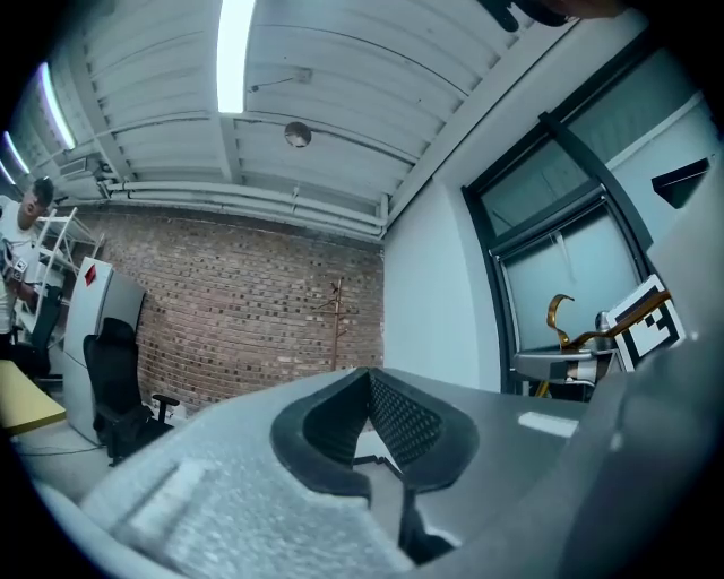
Distance of pixel 506,354 from the lens?
~0.83 m.
Distance of pixel 221,300 from the lens?
~1.31 m.
Distance of pixel 499,227 from the lens?
~1.17 m.
Distance of the coat rack at 336,323 from the lens?
~1.13 m.
Distance of pixel 438,166 from the lens?
~1.24 m.
Distance of pixel 437,278 from the lens?
~1.18 m.
how far away is pixel 215,224 from the camera in this shot
~1.47 m.
